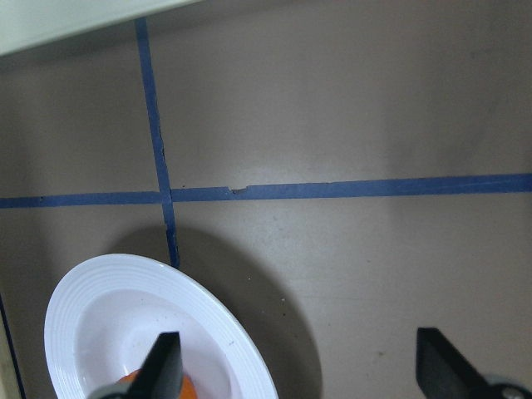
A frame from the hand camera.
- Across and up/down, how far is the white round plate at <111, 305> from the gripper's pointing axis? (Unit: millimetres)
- left: 136 millimetres, then down: 42 millimetres
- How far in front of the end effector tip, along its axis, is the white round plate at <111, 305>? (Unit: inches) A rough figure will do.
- approximately 6 inches
